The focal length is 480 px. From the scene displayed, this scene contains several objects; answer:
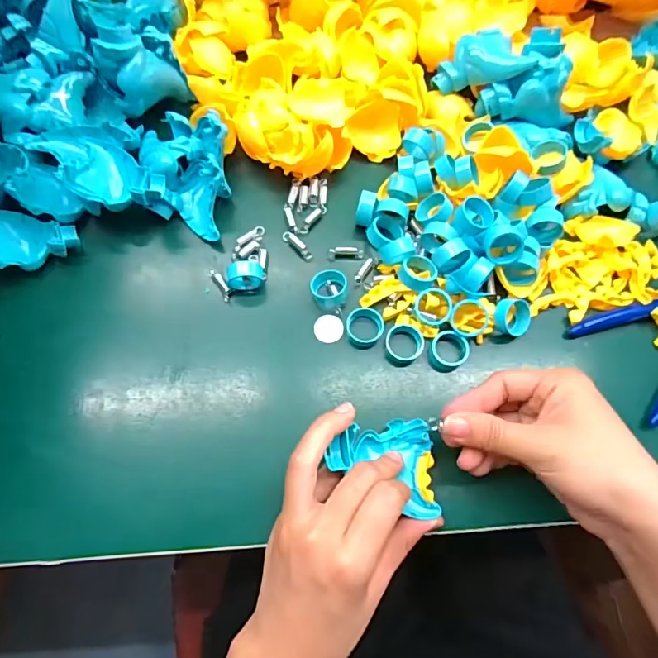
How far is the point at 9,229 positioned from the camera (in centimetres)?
34.5

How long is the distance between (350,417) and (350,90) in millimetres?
249

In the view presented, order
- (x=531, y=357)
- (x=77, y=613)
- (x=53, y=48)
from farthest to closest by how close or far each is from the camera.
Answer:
(x=77, y=613)
(x=53, y=48)
(x=531, y=357)

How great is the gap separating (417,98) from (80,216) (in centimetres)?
27.0

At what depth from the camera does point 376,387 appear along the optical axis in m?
0.33

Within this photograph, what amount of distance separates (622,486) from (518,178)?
0.21 metres

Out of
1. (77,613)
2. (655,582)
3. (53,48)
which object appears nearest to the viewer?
(655,582)

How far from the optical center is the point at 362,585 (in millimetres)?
240

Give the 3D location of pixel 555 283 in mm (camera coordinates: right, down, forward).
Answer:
(165, -33, 348)

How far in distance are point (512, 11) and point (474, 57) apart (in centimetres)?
6.2

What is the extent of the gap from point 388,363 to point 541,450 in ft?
0.37

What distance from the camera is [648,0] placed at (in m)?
0.41

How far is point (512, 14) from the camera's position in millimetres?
386

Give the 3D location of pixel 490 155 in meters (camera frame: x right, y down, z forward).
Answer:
(0.118, -0.126, 0.347)

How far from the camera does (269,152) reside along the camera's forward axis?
34.6 centimetres

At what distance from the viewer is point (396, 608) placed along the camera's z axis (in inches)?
14.40

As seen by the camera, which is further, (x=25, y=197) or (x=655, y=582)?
(x=25, y=197)

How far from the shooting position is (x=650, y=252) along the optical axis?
1.159ft

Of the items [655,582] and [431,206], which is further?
[431,206]

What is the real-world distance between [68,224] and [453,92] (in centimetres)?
31.5

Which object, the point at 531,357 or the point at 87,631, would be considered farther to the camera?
the point at 87,631

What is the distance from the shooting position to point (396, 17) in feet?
1.26

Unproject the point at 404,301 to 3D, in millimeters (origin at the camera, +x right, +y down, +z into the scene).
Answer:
(54, -20, 341)
